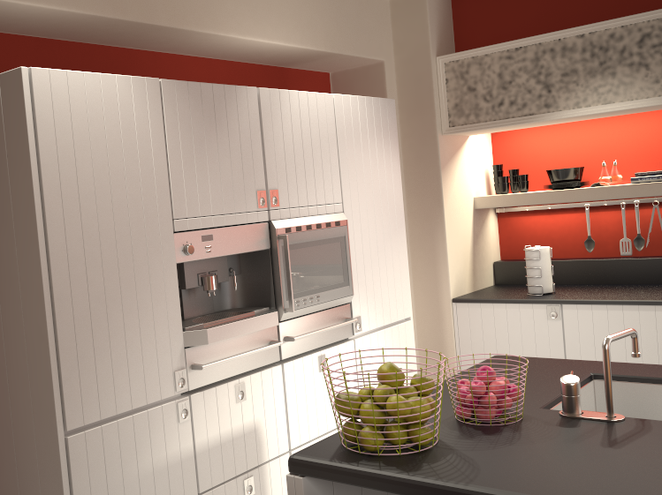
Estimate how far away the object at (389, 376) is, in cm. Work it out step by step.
Edge pixels: (377, 376), (405, 376)
Real size: about 7.9 cm
Size in the image = 405 - 377 = 28 px
Focal length: about 780 px
Distance from the camera = focal length * real size / size in the image = 780 * 7.9 / 28 = 220.1 cm
